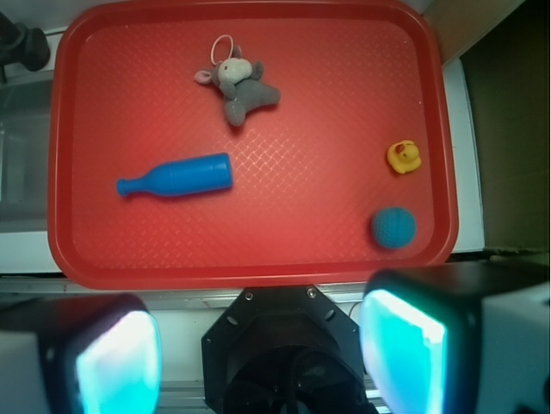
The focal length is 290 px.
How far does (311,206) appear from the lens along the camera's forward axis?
0.282 meters

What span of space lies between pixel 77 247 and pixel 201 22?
26.3cm

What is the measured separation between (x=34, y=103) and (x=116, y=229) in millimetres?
167

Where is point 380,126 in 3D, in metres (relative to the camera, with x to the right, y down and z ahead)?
(0.123, -0.088, 0.289)

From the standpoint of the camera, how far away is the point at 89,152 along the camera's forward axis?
27.7 cm

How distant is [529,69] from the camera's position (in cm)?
22.0

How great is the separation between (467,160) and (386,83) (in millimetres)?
122

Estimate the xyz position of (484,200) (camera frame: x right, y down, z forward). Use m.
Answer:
(0.239, -0.011, 0.290)

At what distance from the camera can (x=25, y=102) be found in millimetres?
281

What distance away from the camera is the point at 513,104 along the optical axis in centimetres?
24.4

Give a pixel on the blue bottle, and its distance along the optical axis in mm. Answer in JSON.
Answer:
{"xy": [178, 177], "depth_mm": 252}

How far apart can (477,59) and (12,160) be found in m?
0.507

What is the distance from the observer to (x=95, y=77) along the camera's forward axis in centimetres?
28.1

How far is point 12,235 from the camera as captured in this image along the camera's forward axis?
0.274 meters

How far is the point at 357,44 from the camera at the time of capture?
0.961 feet
